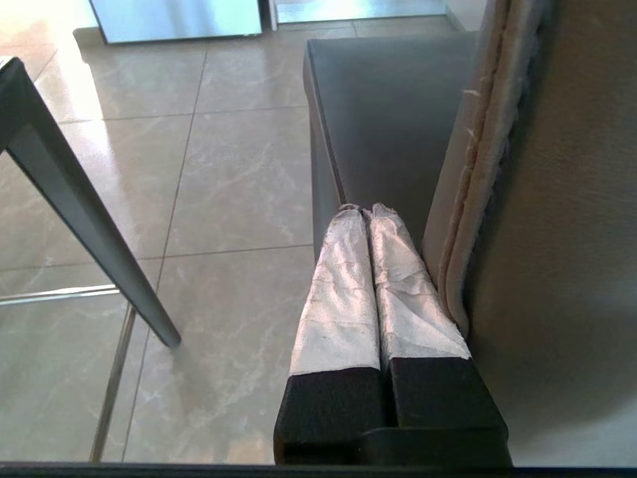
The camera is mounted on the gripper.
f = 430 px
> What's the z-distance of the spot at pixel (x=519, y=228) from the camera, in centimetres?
Approximately 8.2 centimetres.
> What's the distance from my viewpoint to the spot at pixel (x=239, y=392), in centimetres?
Approximately 79.4 centimetres.
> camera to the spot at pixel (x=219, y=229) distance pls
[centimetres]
108.3 centimetres from the camera.
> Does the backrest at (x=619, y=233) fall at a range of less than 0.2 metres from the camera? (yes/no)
Yes
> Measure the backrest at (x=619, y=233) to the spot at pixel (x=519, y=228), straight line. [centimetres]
Approximately 1.8 centimetres.
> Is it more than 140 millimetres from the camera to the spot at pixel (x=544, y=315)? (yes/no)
No
